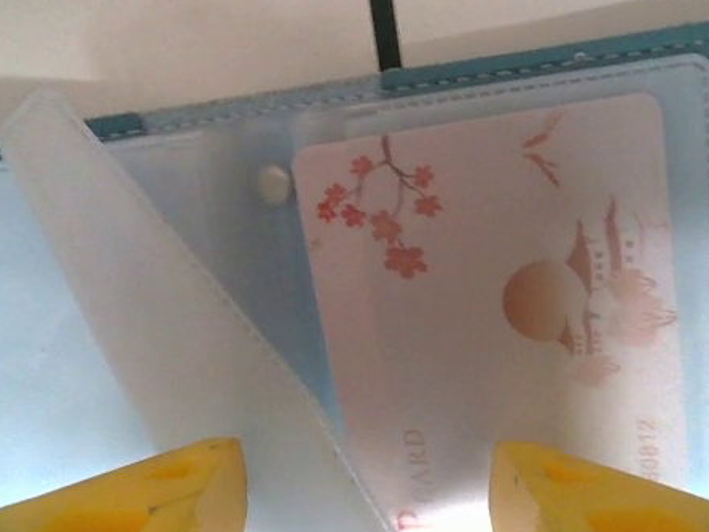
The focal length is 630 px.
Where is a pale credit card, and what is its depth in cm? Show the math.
Position in the image: (493, 268)
Endpoints: (338, 392), (678, 336)
Size in pixels = √((678 − 338)² + (392 − 336)²) = 345 px
Real size ≈ 5.4 cm
Depth = focal length × real size ÷ size in pixels = 630 × 5.4 ÷ 345 = 9.9 cm
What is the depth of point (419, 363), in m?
0.102
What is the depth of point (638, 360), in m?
0.098
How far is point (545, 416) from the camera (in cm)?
10.1
